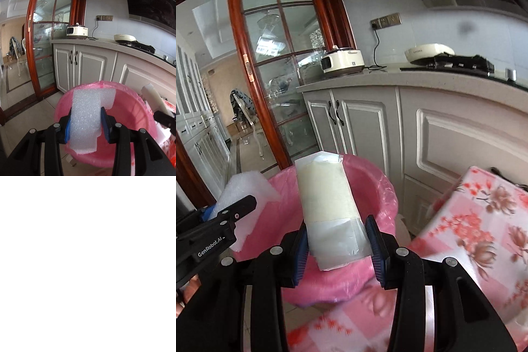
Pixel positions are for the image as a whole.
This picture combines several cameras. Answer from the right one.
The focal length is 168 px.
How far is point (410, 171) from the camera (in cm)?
56.4
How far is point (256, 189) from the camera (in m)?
0.186
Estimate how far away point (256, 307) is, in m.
0.042
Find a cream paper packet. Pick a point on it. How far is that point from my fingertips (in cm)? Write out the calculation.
Where the fingertips would meet: at (340, 225), depth ≈ 12.9 cm
Cream paper packet: at (329, 206), depth ≈ 11.1 cm
Ahead = object depth - fingertip depth = 11.1 - 12.9 = -1.8 cm
Right of the fingertips ≈ -0.7 cm
Down from the fingertips ≈ -1.8 cm
Distance = √(ahead² + right² + down²) = √((-1.8)² + (-0.7)² + (-1.8)²) = 2.6 cm
